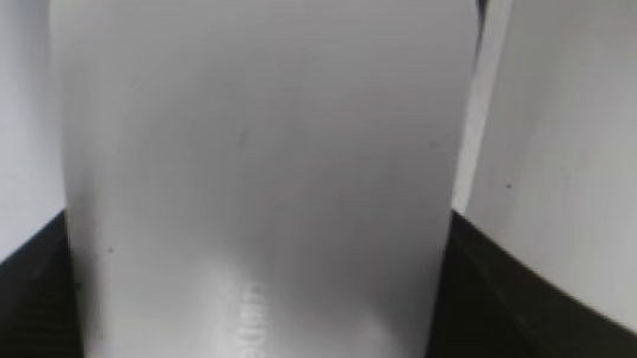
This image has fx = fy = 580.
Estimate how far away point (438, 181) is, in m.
0.095
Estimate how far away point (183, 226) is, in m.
0.096
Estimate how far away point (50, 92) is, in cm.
12.8
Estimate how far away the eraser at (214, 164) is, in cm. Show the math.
Actual span ≈ 6.3 cm
Edges: (65, 164), (455, 164)
Span in pixels = 455 − 65 = 390 px
Distance from the camera = focal length × actual span ÷ span in pixels = 580 × 6.3 ÷ 390 = 9.4 cm
